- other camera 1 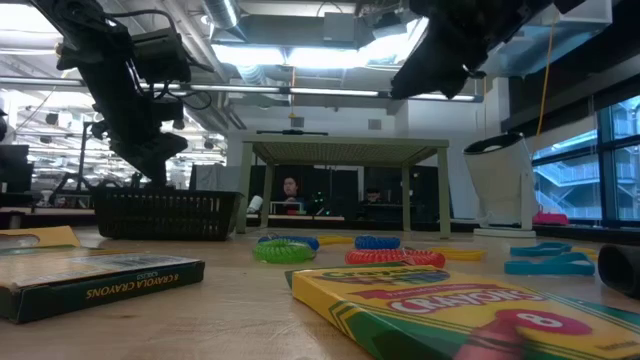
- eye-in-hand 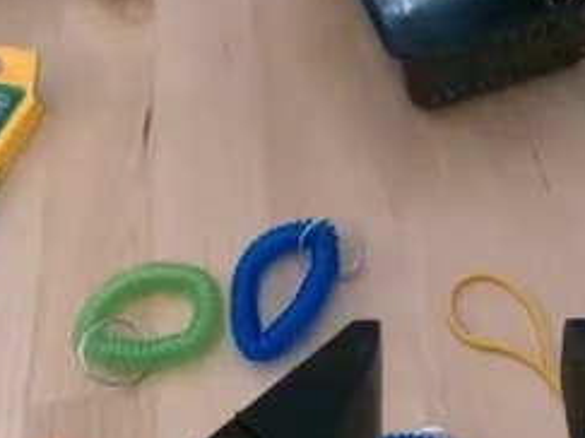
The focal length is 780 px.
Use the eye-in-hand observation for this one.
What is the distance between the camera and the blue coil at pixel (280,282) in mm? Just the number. 306
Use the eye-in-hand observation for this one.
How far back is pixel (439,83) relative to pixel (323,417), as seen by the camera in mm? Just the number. 242
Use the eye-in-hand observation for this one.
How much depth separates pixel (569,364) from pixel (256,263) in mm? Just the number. 207
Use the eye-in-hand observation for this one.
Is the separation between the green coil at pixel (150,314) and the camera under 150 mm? No
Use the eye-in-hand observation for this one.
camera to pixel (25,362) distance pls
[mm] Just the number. 305
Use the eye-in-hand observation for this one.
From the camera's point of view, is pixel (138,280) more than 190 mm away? Yes
